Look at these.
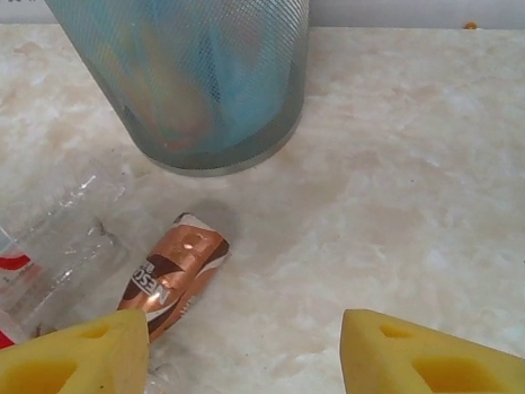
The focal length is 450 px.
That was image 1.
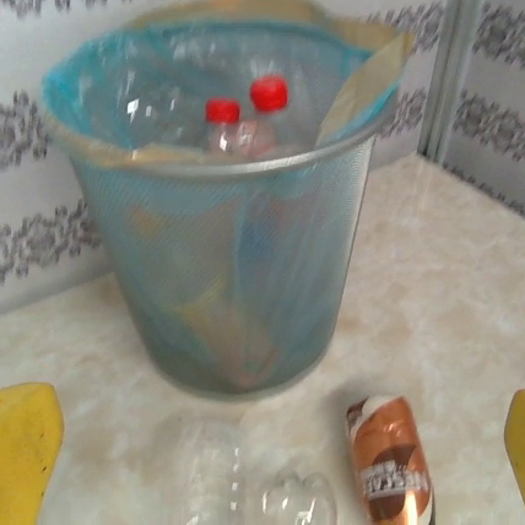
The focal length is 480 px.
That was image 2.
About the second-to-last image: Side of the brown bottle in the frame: left.
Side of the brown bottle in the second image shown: right.
